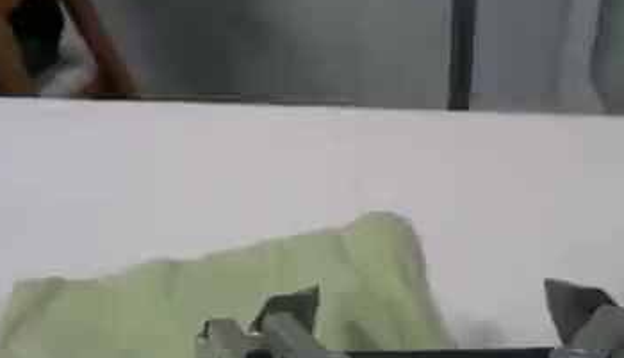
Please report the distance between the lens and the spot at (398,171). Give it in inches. 12.9
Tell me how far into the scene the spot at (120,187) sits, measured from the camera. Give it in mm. 336
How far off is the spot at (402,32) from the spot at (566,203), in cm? 142.9
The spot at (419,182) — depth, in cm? 31.7
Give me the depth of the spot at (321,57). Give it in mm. 1745
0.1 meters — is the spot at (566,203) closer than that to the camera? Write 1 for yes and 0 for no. 0
